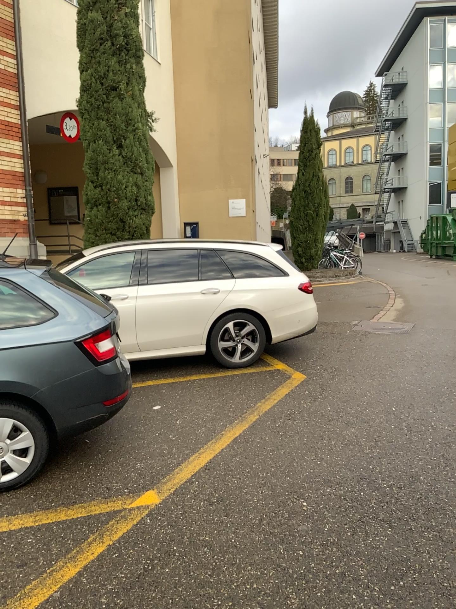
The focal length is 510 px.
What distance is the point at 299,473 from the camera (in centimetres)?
331

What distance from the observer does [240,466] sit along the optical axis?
344 cm

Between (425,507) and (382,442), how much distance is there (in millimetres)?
836

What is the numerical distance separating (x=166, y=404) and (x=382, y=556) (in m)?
2.46

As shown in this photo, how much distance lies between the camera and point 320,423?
4082 millimetres

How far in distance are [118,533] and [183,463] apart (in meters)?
0.81

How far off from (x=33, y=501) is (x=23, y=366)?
815 mm

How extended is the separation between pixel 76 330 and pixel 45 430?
2.23 feet

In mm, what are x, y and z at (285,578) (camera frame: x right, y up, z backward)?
(271, -1306, -2369)

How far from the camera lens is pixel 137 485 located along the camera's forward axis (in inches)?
126

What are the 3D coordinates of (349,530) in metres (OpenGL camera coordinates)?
(0.65, -1.24, -2.70)

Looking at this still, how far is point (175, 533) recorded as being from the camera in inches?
107

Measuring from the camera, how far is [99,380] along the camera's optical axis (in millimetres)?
3428

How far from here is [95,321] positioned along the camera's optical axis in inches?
143

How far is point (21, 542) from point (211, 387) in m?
2.52

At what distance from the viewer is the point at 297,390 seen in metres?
4.82

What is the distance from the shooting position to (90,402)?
3.43 m

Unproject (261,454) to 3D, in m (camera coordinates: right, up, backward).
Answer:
(0.24, -1.11, -3.60)
